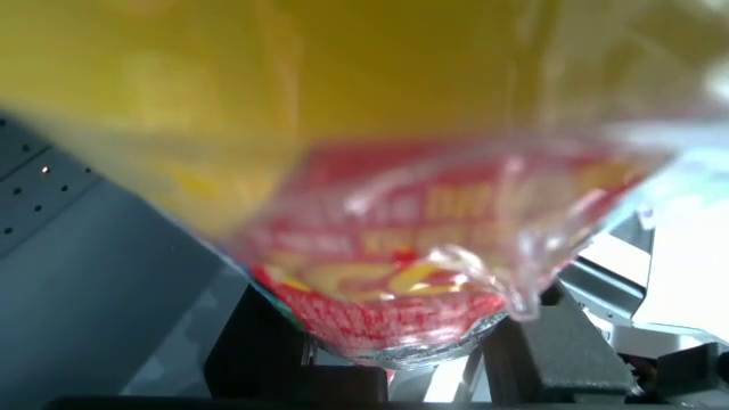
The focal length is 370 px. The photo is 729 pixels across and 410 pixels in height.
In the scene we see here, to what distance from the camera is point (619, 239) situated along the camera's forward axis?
1.473ft

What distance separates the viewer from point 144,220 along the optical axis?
317 millimetres
